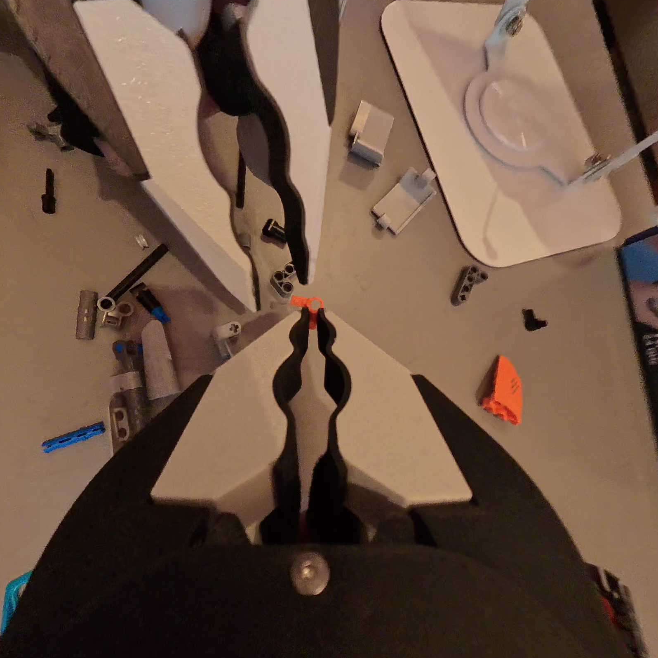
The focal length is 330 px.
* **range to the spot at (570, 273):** 27.0 centimeters
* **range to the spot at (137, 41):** 9.2 centimeters
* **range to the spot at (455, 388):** 21.7 centimeters
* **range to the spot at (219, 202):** 11.7 centimeters
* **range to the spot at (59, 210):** 16.9 centimeters
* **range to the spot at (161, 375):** 15.9 centimeters
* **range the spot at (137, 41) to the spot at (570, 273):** 30.1 centimeters
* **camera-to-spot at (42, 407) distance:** 14.6 centimeters
